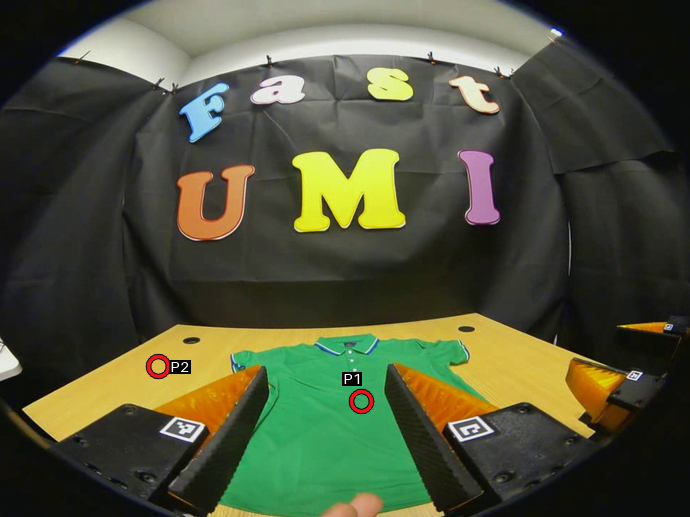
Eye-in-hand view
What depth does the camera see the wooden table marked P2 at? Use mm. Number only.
341
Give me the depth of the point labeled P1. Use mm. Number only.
318
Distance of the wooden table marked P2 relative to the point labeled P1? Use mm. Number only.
458
